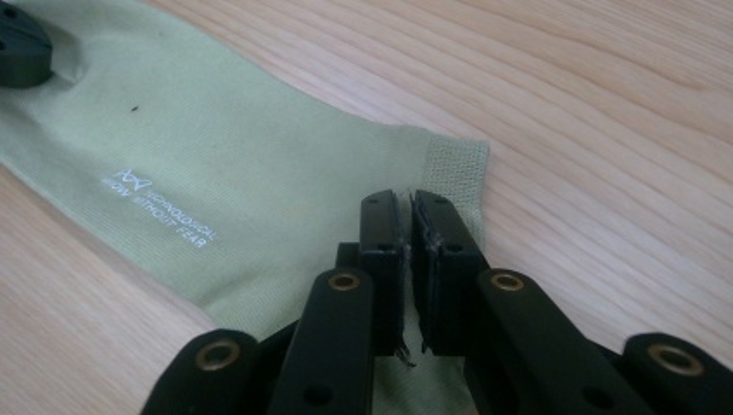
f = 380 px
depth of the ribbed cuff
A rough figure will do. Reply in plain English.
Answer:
It's roughly 10 centimeters from the lens.
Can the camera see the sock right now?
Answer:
yes
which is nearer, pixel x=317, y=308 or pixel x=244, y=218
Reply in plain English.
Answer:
Pixel x=317, y=308 is nearer the lens.
